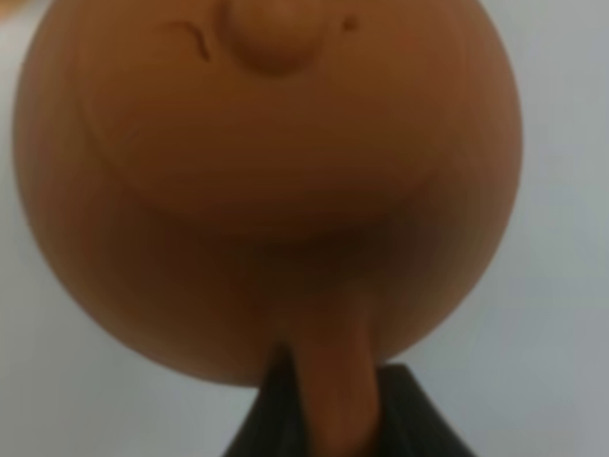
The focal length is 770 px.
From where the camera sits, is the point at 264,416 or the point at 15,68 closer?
the point at 264,416

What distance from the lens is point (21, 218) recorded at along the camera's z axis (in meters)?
0.249

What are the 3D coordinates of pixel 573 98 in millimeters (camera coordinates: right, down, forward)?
(120, -58, 345)

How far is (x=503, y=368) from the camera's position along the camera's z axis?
1.154 ft

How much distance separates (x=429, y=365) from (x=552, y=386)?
0.186 ft

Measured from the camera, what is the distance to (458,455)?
90 mm

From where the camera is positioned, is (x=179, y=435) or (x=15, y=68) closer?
(x=15, y=68)

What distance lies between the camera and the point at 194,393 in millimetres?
338

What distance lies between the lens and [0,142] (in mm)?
237

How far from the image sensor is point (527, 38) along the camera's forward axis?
1.177ft

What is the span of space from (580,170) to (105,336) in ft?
0.700

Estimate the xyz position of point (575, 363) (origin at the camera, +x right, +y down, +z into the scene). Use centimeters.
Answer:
(11.7, 5.8, 33.8)

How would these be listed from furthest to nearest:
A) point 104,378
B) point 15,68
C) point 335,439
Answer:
point 104,378
point 15,68
point 335,439

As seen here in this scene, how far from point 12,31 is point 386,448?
0.188m

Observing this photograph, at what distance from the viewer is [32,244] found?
255 millimetres

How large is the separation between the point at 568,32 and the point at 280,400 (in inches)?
11.69

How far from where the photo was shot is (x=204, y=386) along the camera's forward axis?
342 millimetres
